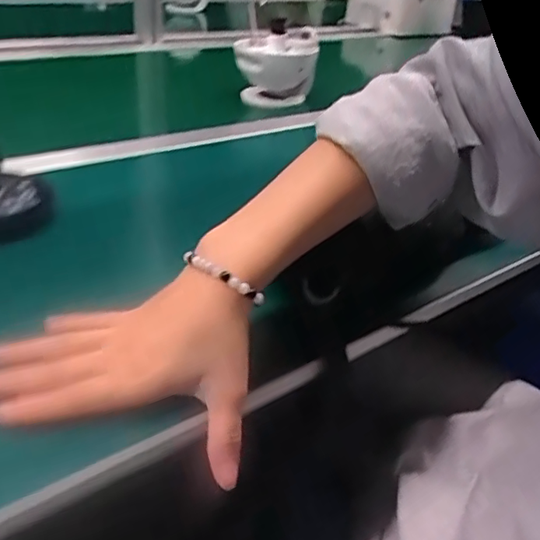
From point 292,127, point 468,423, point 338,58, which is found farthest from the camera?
point 338,58

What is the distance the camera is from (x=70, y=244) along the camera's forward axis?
48.5cm

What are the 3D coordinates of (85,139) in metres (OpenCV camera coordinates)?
(-0.405, -0.286, 1.192)

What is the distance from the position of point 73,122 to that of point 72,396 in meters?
0.956

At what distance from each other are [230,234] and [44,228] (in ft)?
0.698

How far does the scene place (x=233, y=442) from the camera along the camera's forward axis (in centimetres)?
29.4

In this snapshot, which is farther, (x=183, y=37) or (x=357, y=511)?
(x=183, y=37)

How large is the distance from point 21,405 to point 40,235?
0.668 ft

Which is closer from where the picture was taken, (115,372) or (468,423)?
(115,372)

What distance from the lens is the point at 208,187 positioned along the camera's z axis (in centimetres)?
61.1

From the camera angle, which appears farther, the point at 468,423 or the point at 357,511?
the point at 357,511

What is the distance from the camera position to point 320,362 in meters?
0.349

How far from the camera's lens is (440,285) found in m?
0.439

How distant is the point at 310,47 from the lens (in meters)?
0.787

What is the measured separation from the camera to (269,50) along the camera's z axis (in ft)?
2.592

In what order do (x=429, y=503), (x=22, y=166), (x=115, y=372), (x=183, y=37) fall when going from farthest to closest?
(x=183, y=37) > (x=22, y=166) > (x=429, y=503) > (x=115, y=372)

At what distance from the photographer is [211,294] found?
294 millimetres

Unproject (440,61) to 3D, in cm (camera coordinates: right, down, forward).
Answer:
(10.7, -13.1, 34.0)

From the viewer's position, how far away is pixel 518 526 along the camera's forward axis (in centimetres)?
34.1

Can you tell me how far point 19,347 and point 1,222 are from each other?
5.50 inches

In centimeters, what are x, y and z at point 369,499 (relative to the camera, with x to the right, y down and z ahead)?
(12.7, 29.3, 69.5)

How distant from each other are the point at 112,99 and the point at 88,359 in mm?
917

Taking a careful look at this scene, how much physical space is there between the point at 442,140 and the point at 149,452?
9.84 inches
